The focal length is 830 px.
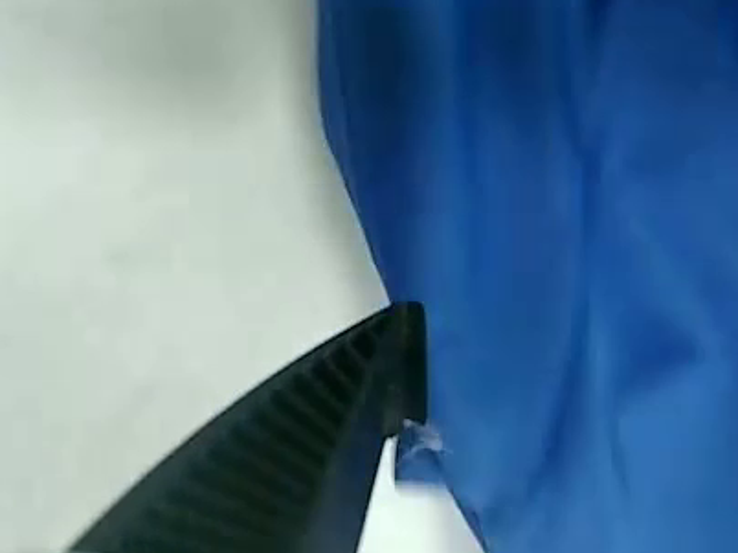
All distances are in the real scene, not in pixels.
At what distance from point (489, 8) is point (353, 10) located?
0.028m

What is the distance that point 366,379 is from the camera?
0.116 m

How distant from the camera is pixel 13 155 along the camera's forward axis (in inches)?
6.22

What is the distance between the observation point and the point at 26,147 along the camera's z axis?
15.8 cm

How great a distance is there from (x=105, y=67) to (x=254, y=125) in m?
0.028

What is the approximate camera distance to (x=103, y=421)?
0.560 ft

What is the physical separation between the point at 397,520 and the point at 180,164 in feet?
0.299

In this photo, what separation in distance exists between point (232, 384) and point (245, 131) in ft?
0.165

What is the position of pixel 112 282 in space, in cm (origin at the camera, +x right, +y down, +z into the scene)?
(-4.8, 0.1, 16.4)

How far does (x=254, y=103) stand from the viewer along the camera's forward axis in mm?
159

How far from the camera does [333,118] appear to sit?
159mm

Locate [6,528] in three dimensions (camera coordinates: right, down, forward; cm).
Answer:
(-7.0, 4.8, 17.5)

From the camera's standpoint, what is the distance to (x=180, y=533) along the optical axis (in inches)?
3.54

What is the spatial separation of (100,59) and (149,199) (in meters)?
0.027

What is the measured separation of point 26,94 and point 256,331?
0.196ft

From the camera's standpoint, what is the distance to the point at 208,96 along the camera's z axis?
158mm

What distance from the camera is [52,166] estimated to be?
159 millimetres

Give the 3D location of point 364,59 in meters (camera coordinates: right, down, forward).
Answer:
(-0.001, -0.041, 0.156)
